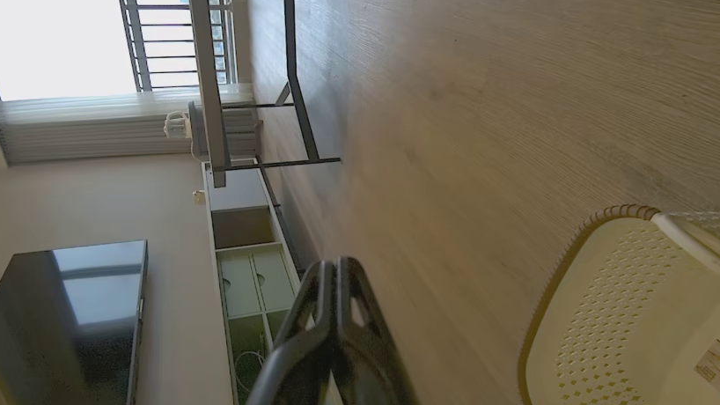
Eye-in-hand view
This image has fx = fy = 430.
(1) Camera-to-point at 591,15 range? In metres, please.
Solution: 0.55
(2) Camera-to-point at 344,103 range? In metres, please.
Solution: 1.51
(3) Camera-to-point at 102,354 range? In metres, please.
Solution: 1.69
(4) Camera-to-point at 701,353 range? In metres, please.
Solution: 0.45
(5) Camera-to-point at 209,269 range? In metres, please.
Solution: 2.34
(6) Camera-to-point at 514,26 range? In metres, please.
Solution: 0.69
